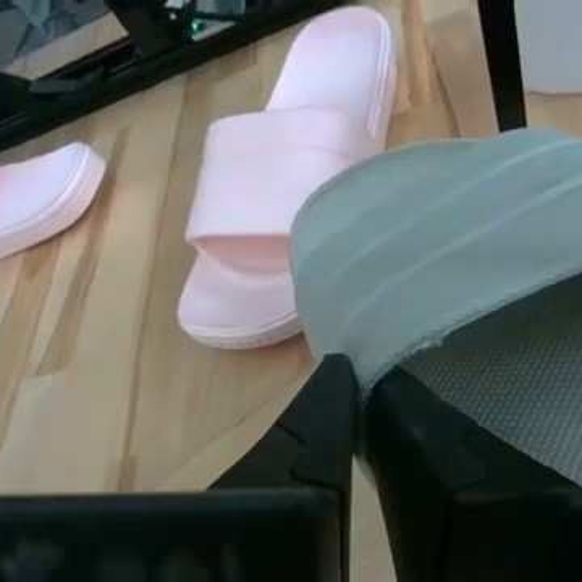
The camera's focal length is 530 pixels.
(1) What movement along the gripper's own three axes takes its tips to the strap located at [278, 152]? Answer in a sentence.
Solution: From the current fingertip position, the strap located at [278, 152] is reached by moving 3.3 cm to the left, 2.4 cm up and 19.0 cm forward.
